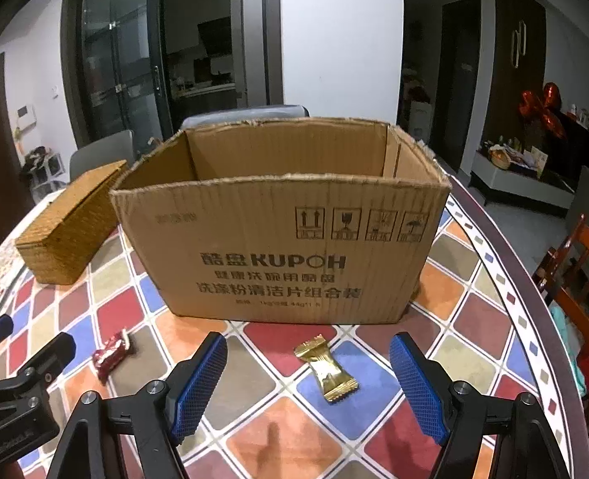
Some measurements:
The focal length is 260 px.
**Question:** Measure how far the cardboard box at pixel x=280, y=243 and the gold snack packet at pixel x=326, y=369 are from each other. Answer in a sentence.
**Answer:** The segment joining the cardboard box at pixel x=280, y=243 and the gold snack packet at pixel x=326, y=369 has a length of 11.0 cm.

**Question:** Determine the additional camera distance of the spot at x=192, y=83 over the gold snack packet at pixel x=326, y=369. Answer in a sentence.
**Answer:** Depth-wise, the spot at x=192, y=83 exceeds the gold snack packet at pixel x=326, y=369 by 288.8 cm.

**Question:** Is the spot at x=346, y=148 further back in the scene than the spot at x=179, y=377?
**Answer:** Yes

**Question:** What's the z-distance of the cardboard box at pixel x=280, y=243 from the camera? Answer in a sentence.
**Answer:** Seen from the camera, the cardboard box at pixel x=280, y=243 lies at a depth of 16.7 cm.

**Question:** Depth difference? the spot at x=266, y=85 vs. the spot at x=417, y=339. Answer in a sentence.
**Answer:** The distance from the camera to the spot at x=266, y=85 minus the distance to the spot at x=417, y=339 comes out to 98.8 cm.

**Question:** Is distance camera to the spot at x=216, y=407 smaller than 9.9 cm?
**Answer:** No

